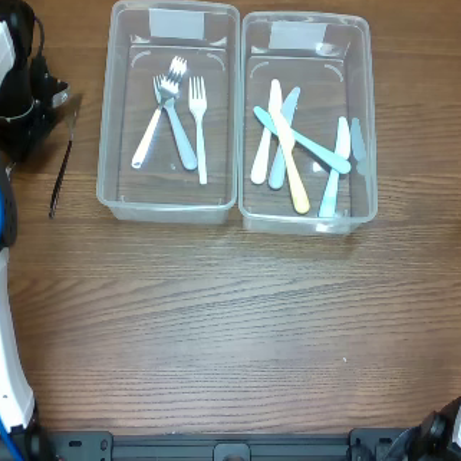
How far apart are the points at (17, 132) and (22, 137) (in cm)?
0.9
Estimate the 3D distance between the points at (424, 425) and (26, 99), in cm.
61.8
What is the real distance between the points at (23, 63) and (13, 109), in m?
0.067
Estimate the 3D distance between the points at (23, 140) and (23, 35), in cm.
15.3
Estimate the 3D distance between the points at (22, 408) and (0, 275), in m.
0.147
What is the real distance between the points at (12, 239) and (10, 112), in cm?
26.2
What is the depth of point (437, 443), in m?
0.717
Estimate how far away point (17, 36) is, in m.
0.742
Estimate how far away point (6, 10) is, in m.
0.709
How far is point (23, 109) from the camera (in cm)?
83.5
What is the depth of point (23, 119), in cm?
84.9
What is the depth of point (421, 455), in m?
0.738
